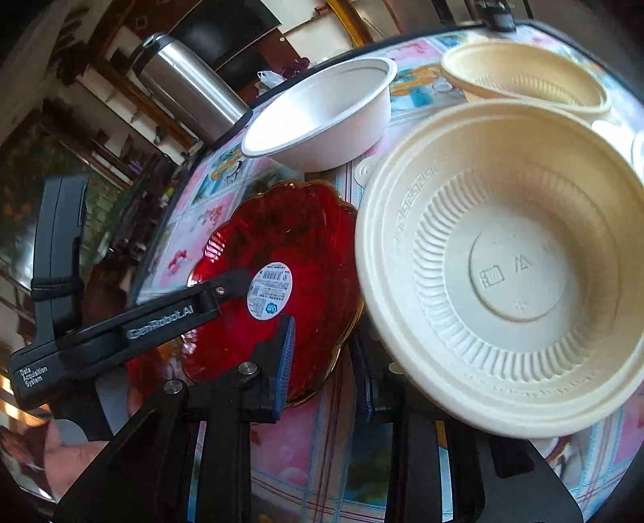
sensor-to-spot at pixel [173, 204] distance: 42.8 cm
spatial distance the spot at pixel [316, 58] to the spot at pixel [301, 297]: 233.6 cm
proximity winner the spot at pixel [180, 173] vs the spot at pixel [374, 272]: the spot at pixel [374, 272]
